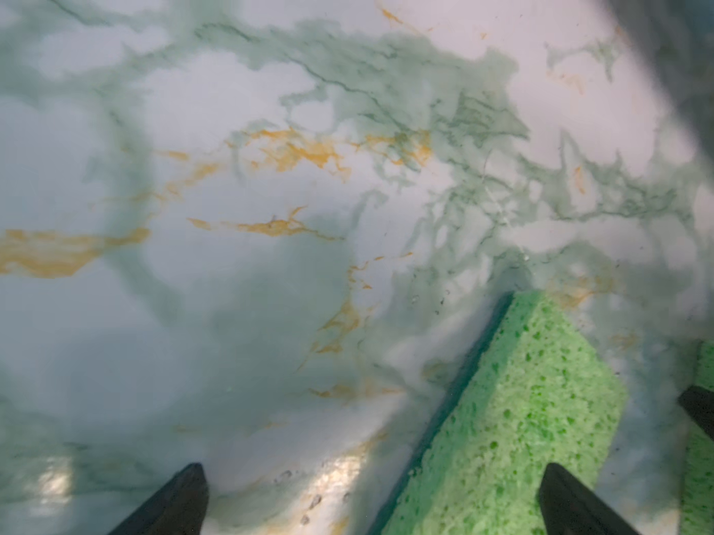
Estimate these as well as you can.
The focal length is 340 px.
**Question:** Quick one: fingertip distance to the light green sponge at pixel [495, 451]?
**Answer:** about 2.0 in

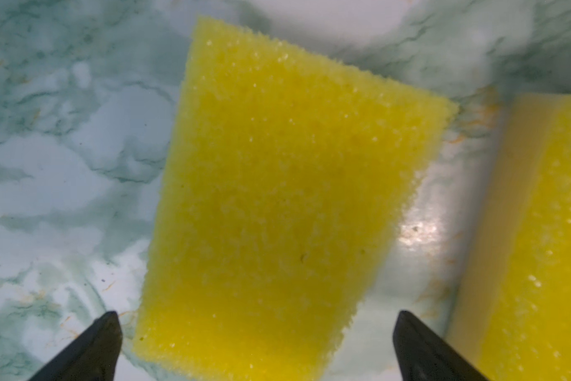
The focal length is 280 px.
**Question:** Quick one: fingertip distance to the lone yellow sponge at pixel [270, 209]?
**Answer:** about 1.6 in

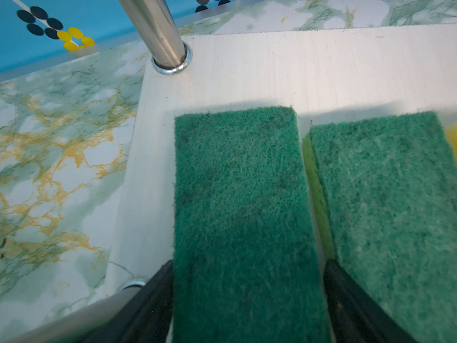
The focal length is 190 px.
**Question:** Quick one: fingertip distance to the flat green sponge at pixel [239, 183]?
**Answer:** about 1.6 in

